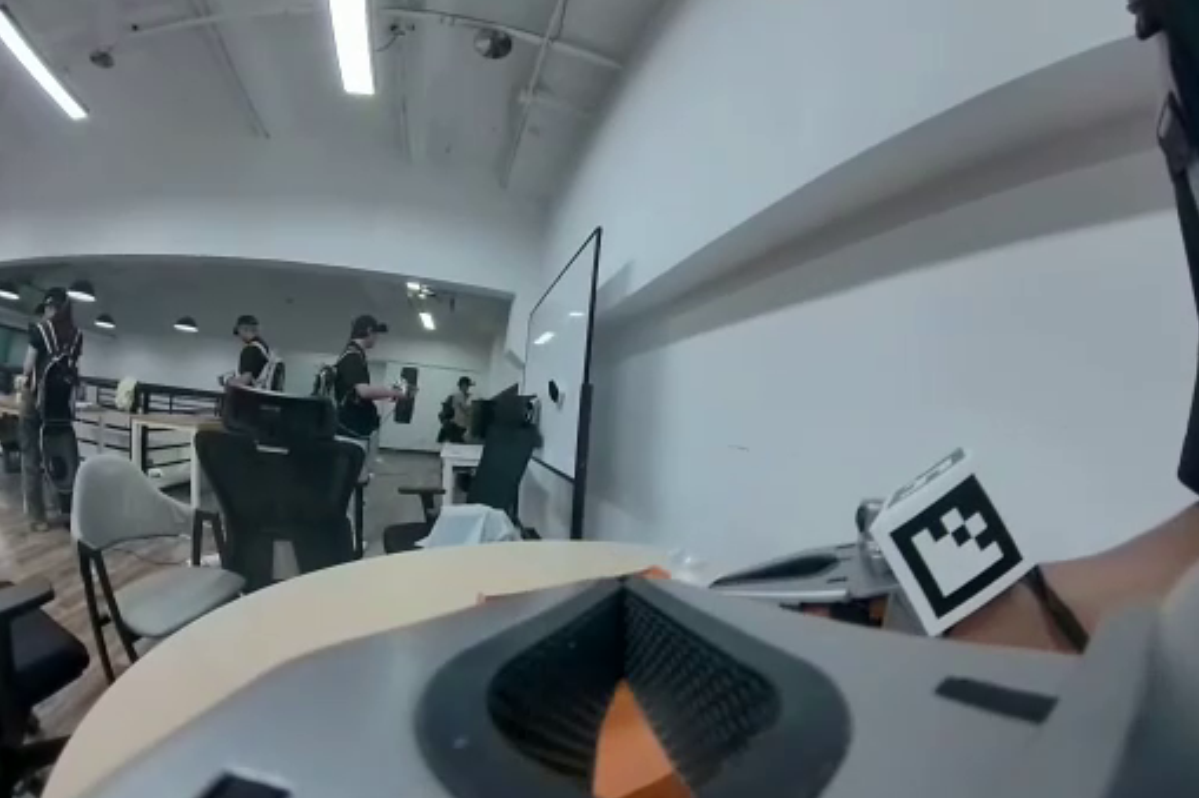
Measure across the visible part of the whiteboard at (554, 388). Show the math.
Actual span: about 91.0 cm
Edge pixels: (549, 468), (564, 268)
Apparent span = sqrt((564 - 549)^2 + (468 - 268)^2) = 201 px
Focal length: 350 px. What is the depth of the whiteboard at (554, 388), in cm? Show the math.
Distance = focal length * actual span / apparent span = 350 * 91.0 / 201 = 158.5 cm
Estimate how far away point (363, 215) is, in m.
2.434
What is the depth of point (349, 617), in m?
0.348
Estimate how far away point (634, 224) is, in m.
1.258
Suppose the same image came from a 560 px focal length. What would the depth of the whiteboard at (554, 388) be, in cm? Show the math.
Distance = focal length * actual span / apparent span = 560 * 91.0 / 201 = 253.5 cm
